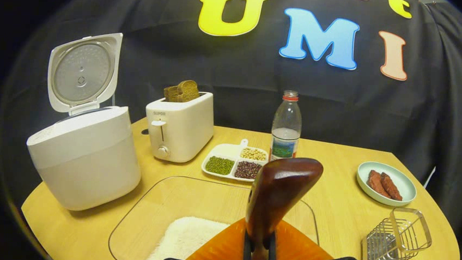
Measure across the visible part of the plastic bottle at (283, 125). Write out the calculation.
Real span: about 5.9 cm
Opposite edges: (272, 125), (301, 126)
Apparent span = sqrt((301 - 272)^2 + (126 - 125)^2) = 29 px
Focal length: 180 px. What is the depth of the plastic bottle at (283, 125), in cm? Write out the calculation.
Distance = focal length * real span / apparent span = 180 * 5.9 / 29 = 36.6 cm
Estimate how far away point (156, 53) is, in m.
0.624
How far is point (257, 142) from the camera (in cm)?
57.1
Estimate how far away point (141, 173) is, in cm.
36.1
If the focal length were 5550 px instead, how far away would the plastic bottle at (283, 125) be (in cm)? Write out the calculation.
Distance = focal length * real span / apparent span = 5550 * 5.9 / 29 = 1129.1 cm
